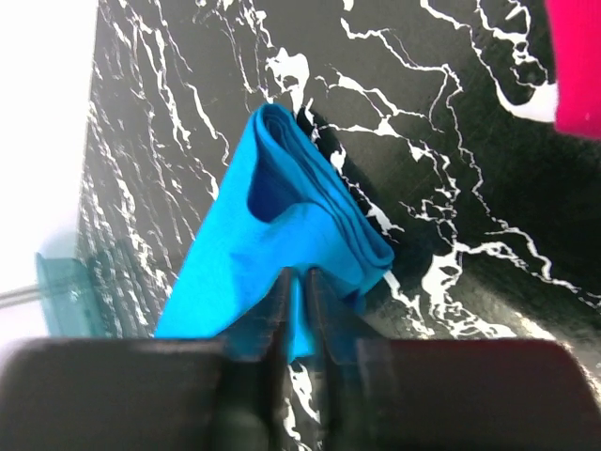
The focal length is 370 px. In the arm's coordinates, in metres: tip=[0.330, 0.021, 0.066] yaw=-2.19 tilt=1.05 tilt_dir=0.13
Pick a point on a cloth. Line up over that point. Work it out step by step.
Cloth: at (285, 211)
Going straight down, the gripper lands at: (368, 259)
Offset right in the image ~ -0.054 m
Offset up in the image ~ 0.018 m
Image right, in the arm's axes = (cos(yaw), sin(yaw)) = (cos(-2.19), sin(-2.19)) = (-0.580, -0.814)
Image up, in the arm's axes = (-sin(yaw), cos(yaw)) = (0.814, -0.580)
Move = offset right * image right + offset up * image up = -0.054 * (-0.580, -0.814) + 0.018 * (0.814, -0.580) = (0.046, 0.034) m
Target = tip + move = (0.330, 0.021) + (0.046, 0.034) = (0.376, 0.055) m
Distance to move = sqrt(0.046**2 + 0.034**2) = 0.057 m
Lined up already (within 0.02 m)? 0.057 >= 0.02, so no
